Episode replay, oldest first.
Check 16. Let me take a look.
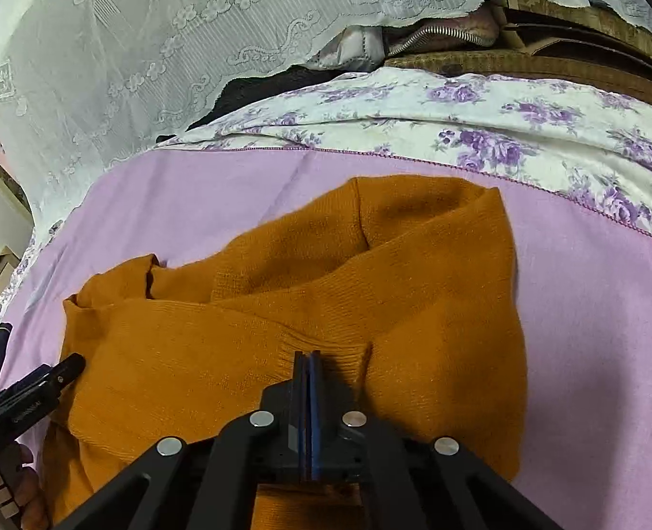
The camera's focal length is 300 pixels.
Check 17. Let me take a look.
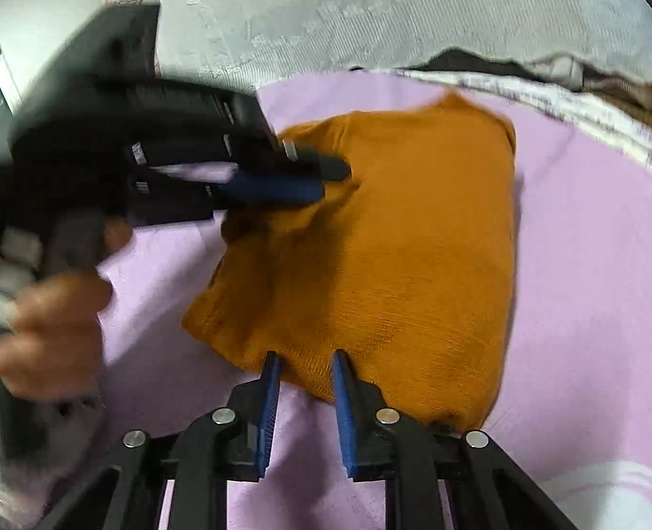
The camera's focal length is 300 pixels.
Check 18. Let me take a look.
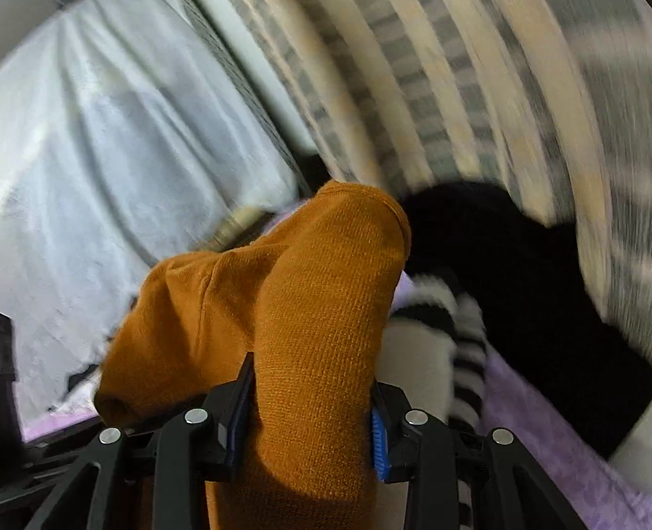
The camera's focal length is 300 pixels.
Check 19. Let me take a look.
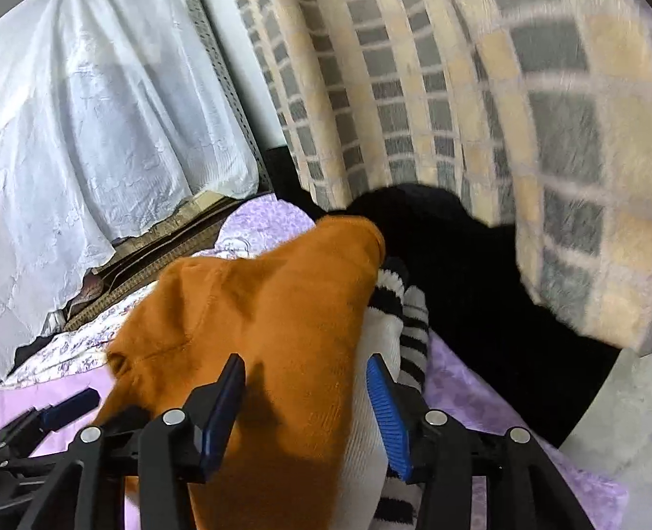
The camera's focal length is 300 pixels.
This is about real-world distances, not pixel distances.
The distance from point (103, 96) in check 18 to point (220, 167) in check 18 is 17.2 inches.
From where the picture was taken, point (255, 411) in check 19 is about 4.4 inches away.
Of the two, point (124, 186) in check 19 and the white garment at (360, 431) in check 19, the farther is point (124, 186) in check 19.
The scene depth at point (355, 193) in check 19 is 17.2 inches.
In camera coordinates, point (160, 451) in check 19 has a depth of 2.2 inches.
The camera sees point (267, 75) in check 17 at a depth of 26.5 inches.
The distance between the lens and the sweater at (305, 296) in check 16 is 5.1 inches.
